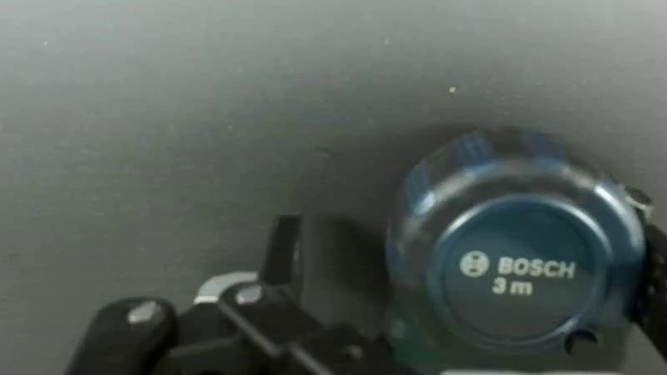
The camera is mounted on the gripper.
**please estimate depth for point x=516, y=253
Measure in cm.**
14.1 cm.

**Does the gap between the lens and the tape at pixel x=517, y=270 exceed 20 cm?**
No.

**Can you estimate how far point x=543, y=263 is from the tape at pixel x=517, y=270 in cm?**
0.6 cm.

